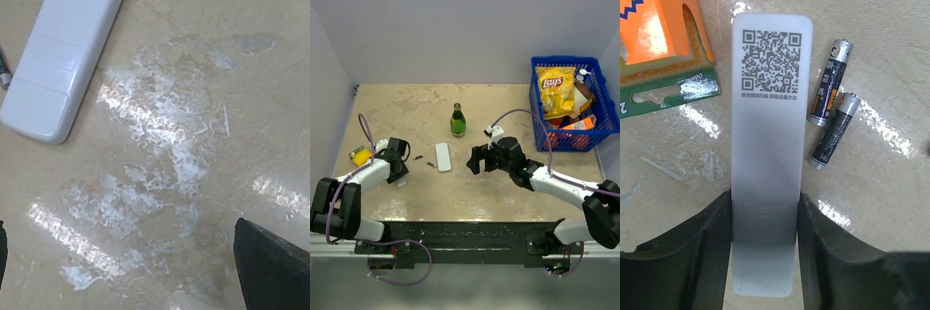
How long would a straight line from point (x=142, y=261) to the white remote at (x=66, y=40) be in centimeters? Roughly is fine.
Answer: Around 16 centimetres
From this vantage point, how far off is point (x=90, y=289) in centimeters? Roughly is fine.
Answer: Around 25 centimetres
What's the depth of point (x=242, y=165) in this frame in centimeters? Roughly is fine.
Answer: Around 24 centimetres
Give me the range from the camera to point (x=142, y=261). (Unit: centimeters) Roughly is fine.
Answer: Around 25 centimetres
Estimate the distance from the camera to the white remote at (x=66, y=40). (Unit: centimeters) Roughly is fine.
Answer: Around 27 centimetres
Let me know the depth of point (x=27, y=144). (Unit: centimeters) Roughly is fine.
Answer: Around 28 centimetres
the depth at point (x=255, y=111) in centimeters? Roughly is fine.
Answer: Around 25 centimetres
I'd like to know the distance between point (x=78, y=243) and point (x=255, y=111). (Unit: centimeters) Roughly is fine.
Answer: Around 14 centimetres
